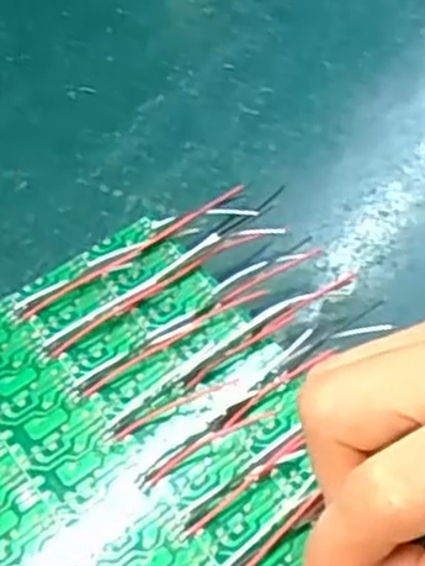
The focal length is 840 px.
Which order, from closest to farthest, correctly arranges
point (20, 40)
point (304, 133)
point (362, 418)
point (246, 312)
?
point (362, 418)
point (246, 312)
point (304, 133)
point (20, 40)

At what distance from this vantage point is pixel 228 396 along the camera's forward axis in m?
0.279

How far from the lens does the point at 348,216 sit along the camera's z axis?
1.097 feet

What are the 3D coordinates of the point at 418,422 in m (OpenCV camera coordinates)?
(0.051, 0.034, 0.209)

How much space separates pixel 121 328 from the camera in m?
0.292

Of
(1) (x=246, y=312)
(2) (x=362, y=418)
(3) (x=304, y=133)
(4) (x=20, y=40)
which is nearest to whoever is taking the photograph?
(2) (x=362, y=418)

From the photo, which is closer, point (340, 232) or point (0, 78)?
point (340, 232)

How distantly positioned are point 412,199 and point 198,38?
0.446 ft

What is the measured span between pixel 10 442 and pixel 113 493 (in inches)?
1.46

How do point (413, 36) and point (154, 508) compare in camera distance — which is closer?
point (154, 508)

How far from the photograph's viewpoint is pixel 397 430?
0.210 metres

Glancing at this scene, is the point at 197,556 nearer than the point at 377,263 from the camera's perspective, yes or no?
Yes

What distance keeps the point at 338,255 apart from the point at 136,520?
125mm

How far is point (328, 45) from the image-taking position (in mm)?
395

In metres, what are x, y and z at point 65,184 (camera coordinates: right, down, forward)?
(-0.060, -0.041, 0.348)

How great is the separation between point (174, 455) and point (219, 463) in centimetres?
1.4

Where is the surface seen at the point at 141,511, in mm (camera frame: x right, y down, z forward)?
(-21, 67, 258)

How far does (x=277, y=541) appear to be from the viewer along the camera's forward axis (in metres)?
0.252

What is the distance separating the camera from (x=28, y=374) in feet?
0.930

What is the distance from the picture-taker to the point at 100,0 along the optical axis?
1.364ft

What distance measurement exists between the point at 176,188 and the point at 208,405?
0.105 metres

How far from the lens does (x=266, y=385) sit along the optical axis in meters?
0.280

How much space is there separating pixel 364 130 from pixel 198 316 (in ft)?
0.407
